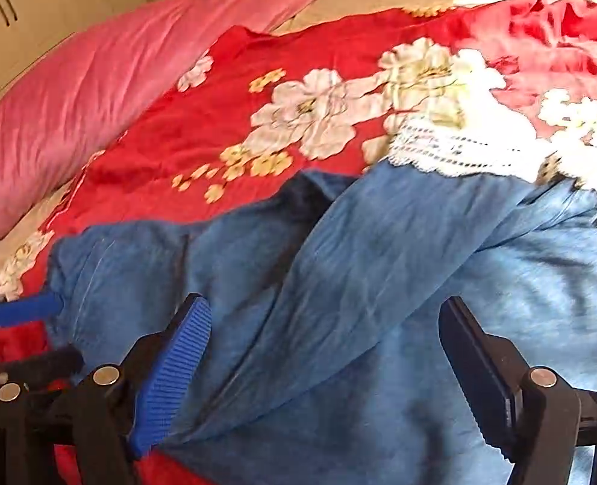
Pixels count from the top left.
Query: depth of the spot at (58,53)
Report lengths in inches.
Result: 20.4 inches
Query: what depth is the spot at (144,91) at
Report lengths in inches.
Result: 23.3 inches
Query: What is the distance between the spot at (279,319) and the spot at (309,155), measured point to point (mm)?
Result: 170 millimeters
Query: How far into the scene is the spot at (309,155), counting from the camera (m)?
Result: 0.332 meters
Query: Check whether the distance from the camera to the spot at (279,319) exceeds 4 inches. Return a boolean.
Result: true
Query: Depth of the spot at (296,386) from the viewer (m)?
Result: 0.198 meters
